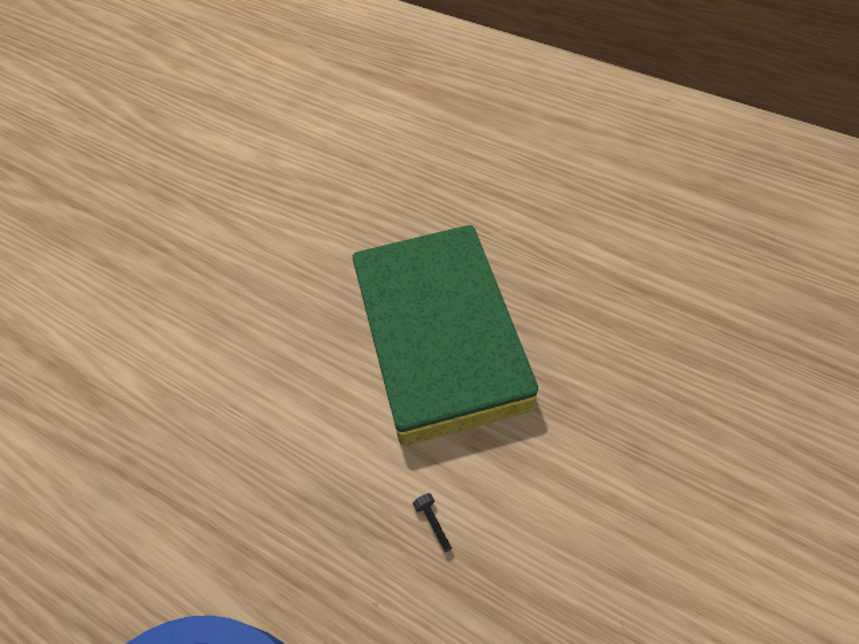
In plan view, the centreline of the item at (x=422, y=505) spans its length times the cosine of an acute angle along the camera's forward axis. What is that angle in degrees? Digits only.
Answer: 23
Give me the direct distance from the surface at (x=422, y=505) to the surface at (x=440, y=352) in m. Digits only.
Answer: 0.071
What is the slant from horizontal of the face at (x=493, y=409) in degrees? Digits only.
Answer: 88
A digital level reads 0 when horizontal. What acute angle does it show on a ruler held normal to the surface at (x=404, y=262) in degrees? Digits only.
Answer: 90
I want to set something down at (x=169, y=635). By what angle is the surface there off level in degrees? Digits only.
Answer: 0
